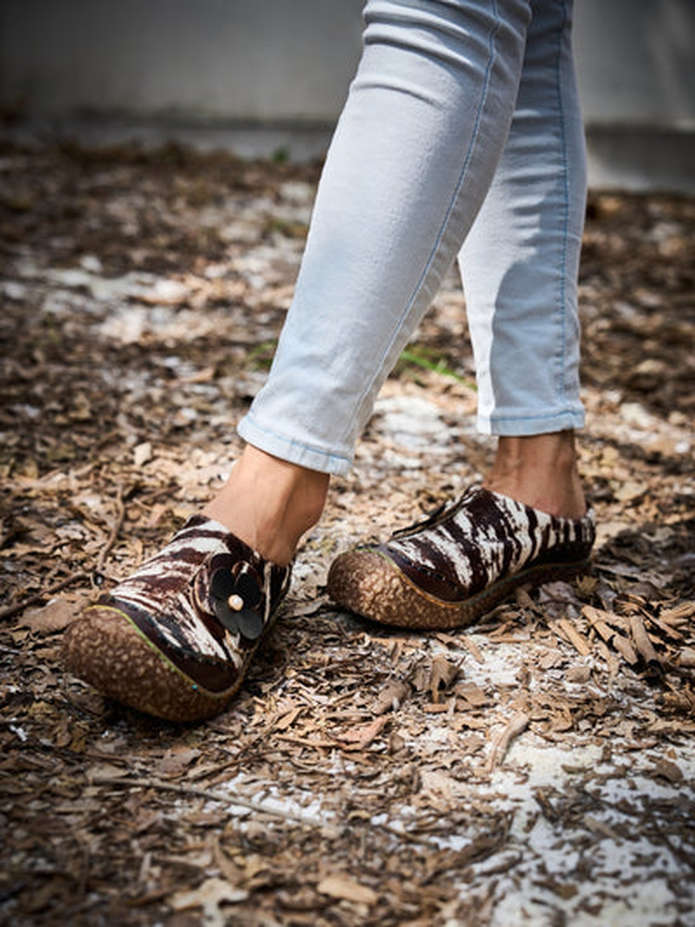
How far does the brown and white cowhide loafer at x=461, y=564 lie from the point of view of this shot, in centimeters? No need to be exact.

Somewhere near 124 centimeters.

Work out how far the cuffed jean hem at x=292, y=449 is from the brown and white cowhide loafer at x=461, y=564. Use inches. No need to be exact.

roughly 9 inches

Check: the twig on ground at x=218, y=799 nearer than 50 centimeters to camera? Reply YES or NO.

NO.

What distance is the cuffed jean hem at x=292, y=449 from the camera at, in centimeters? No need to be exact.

The depth is 110 centimeters.

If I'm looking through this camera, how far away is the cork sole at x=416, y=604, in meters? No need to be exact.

The camera is 1.22 meters from the cork sole at x=416, y=604.

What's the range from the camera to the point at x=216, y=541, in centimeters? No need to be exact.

About 114 centimeters.

